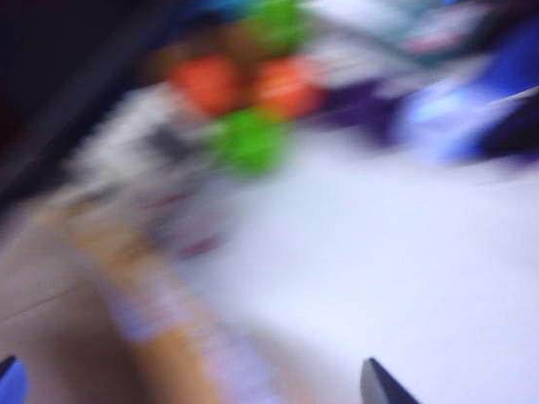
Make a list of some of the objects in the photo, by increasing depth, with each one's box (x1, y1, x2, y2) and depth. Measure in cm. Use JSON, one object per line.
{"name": "green ball", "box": [209, 109, 286, 175], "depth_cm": 48.4}
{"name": "orange ball", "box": [254, 57, 319, 120], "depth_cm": 50.2}
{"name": "orange ball", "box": [169, 55, 241, 116], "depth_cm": 50.5}

